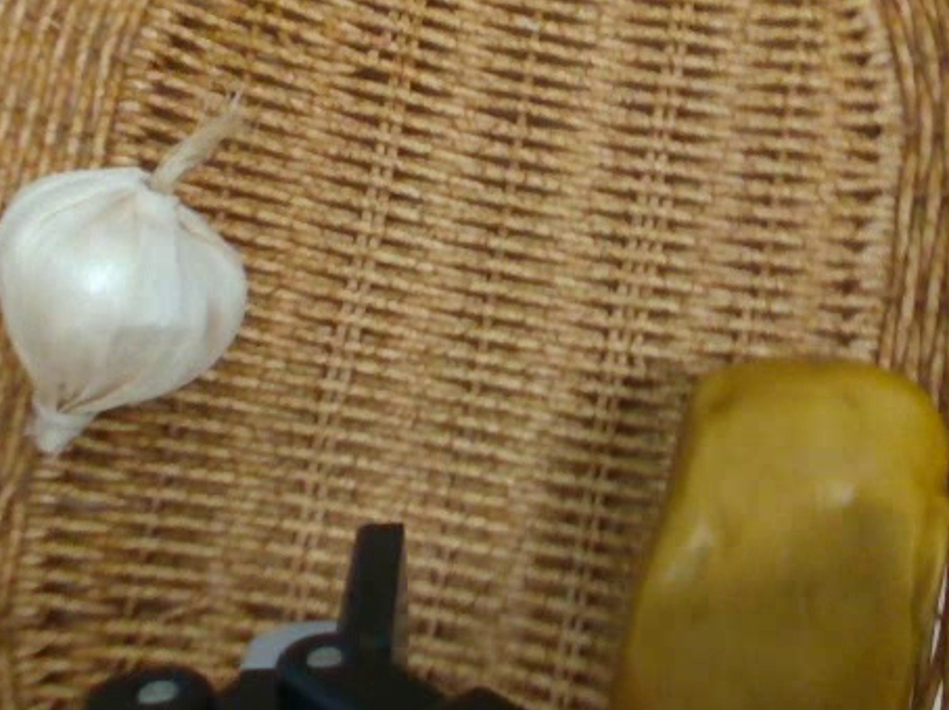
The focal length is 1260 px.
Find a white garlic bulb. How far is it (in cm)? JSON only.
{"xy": [116, 297], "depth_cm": 23.1}
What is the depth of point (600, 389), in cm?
27.0
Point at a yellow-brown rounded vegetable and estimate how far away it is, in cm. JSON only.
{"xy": [789, 562], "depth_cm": 21.5}
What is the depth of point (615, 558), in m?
0.265
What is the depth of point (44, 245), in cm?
23.0
